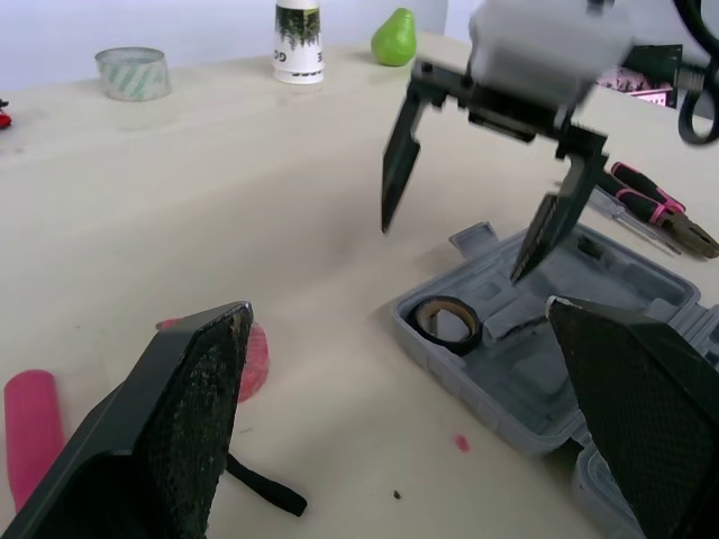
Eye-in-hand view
Q: Depth to the point at [175, 304], please. Tell me briefly.
A: Depth: 28.3 cm.
Q: Depth to the point at [366, 448], please. Tell me briefly.
A: Depth: 21.5 cm.
Q: Depth to the point at [351, 371], please. Tell me briefly.
A: Depth: 25.0 cm.
Q: Depth to the point at [681, 202], please. Tell me briefly.
A: Depth: 44.4 cm.
Q: Depth to the point at [612, 445], please. Tell me briefly.
A: Depth: 7.9 cm.
